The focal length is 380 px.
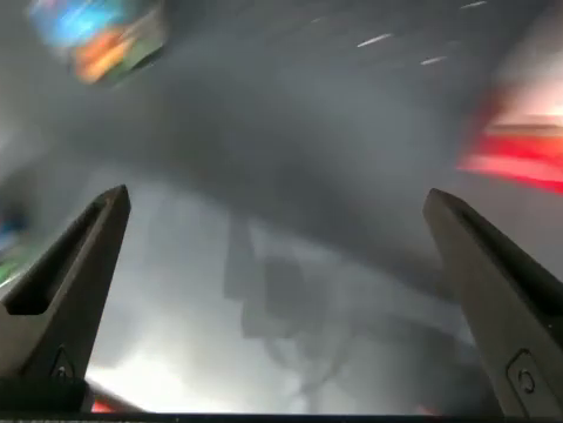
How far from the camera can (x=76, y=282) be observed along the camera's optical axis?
0.081 m

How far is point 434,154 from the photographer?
0.319 meters

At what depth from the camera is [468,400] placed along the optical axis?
0.254 m

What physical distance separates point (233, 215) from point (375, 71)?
0.588 ft

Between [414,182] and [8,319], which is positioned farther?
[414,182]

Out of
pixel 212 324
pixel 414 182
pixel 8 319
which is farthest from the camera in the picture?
pixel 414 182

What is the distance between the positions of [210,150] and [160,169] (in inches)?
1.72

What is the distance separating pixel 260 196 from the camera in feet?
0.983

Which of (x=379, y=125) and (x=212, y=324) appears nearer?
(x=212, y=324)

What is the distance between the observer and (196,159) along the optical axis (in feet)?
1.015

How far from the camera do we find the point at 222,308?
0.267 m

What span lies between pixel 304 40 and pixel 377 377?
0.284m

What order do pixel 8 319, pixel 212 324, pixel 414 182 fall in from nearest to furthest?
pixel 8 319 < pixel 212 324 < pixel 414 182

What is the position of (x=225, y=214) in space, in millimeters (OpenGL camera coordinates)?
(-43, -2, -293)

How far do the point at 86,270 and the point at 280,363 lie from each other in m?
0.196

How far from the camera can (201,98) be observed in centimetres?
33.1

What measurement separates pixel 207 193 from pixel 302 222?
7.8 centimetres

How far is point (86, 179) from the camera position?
299 mm

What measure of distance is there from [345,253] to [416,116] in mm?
135

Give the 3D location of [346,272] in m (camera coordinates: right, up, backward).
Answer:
(0.046, -0.044, -0.281)

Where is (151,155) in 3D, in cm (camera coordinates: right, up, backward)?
(-10.8, 4.6, -30.9)

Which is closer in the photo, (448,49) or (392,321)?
(392,321)

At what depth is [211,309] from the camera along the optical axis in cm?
26.6
